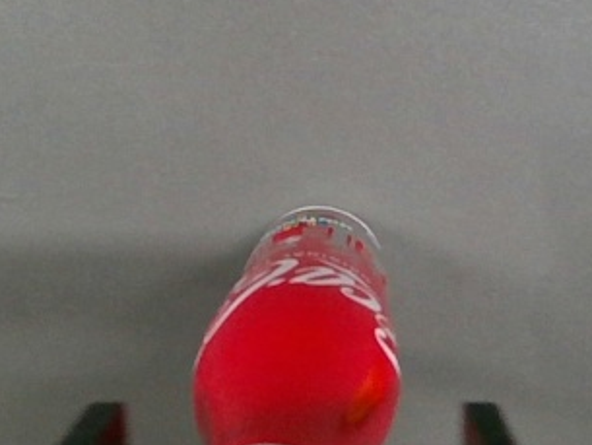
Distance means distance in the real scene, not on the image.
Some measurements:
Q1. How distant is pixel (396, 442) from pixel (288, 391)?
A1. Approx. 17.3 centimeters

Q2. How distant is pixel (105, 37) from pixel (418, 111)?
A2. Approx. 12.0 centimeters

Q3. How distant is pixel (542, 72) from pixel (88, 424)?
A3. Approx. 20.9 centimeters

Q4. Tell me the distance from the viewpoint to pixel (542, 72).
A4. Approx. 27.3 centimeters

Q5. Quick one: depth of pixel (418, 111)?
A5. Approx. 27.8 centimeters

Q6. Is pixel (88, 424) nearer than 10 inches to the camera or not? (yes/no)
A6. Yes

